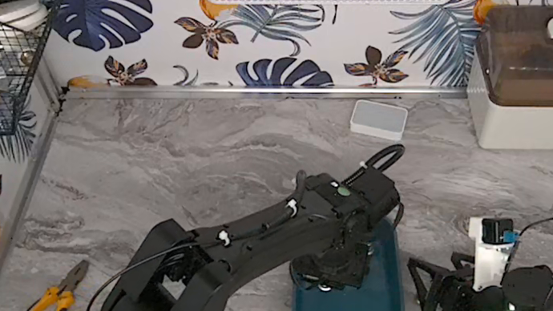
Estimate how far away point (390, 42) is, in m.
1.185
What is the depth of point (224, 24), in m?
1.158
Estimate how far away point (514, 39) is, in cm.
102.3
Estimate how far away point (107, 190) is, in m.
1.095
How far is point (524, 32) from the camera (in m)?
1.021
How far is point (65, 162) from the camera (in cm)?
113.8
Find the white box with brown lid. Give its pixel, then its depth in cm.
(543, 77), 104.6 cm
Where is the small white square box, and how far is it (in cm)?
(381, 119), 117.4 cm
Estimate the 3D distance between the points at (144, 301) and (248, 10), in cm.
71.7
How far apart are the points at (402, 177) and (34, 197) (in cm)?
67.6
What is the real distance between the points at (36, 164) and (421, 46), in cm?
79.8
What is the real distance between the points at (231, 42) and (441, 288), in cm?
68.0
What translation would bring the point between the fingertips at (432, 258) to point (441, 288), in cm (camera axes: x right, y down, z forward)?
-0.7, 2.3, -9.3
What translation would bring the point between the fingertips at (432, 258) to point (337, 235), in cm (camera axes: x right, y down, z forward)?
-14.2, -5.5, -17.1
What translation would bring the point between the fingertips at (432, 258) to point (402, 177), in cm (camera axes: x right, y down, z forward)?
-0.1, -10.6, 26.0
